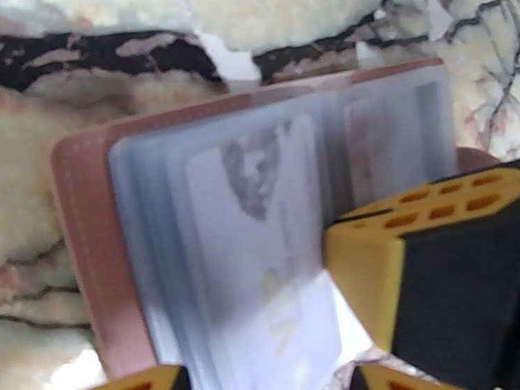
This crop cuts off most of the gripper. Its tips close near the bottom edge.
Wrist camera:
Is the white credit card near (x=254, y=199) positioned less than 60 millimeters from the arm's fingertips? Return a boolean. -> true
